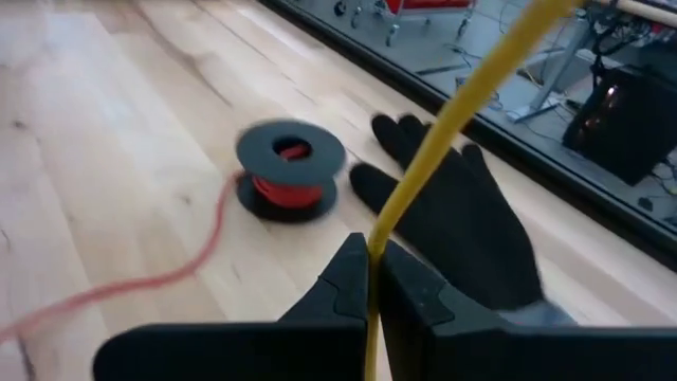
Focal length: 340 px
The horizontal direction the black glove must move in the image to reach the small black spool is left.
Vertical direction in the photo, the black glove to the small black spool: up.
